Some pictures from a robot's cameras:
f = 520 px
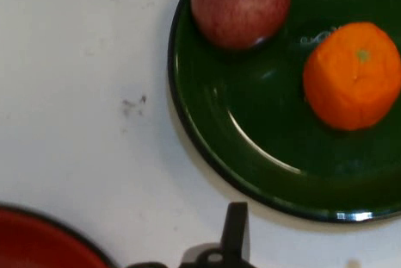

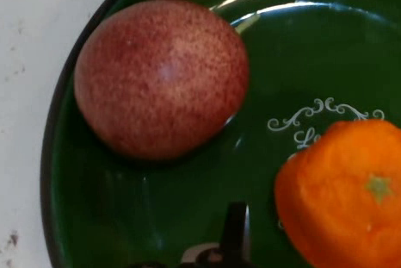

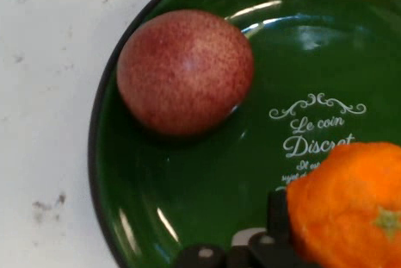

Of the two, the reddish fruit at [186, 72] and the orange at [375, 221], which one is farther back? the reddish fruit
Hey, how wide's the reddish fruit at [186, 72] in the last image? 2.5 in
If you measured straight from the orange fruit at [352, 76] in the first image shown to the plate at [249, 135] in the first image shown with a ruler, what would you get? 3.2 in
